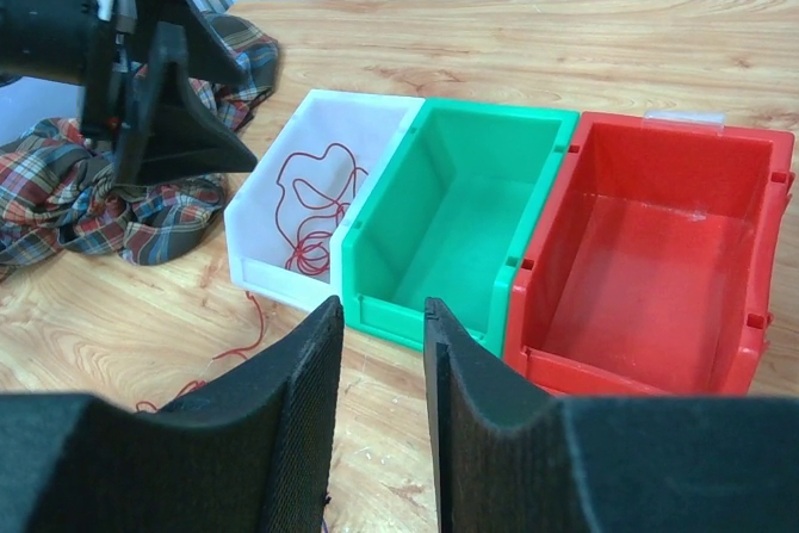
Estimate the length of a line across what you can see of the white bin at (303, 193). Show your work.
Actual span: about 18.5 cm
Opposite edges: (263, 295), (351, 93)
Span in pixels = sqrt((351 - 263)^2 + (295 - 93)^2) = 220 px
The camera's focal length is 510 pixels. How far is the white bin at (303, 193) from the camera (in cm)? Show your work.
Distance = focal length * actual span / span in pixels = 510 * 18.5 / 220 = 42.9 cm
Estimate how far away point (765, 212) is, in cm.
26.7
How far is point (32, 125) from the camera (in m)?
0.648
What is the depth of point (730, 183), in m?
0.324
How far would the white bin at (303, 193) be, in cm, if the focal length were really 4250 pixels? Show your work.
Distance = focal length * actual span / span in pixels = 4250 * 18.5 / 220 = 357.4 cm
